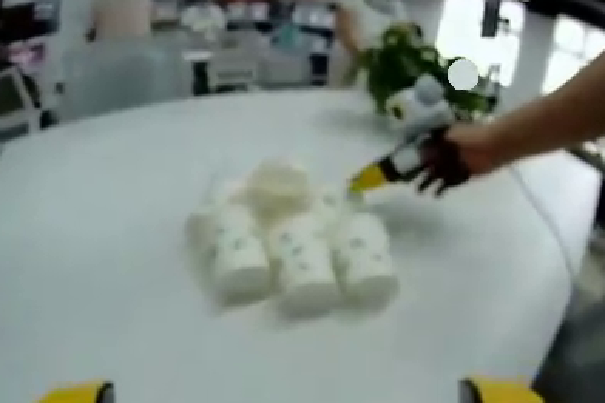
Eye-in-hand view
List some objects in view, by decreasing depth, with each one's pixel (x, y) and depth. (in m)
1. gray chair: [278, 68]; 2.897 m
2. gray chair: [229, 68]; 2.658 m
3. gray chair: [104, 76]; 0.887 m
4. green potted plant: [402, 57]; 0.673 m
5. white paper cup: [331, 206]; 0.388 m
6. white paper cup: [221, 193]; 0.374 m
7. white paper cup: [275, 190]; 0.353 m
8. white paper cup: [363, 258]; 0.314 m
9. white paper cup: [300, 250]; 0.310 m
10. white paper cup: [241, 269]; 0.301 m

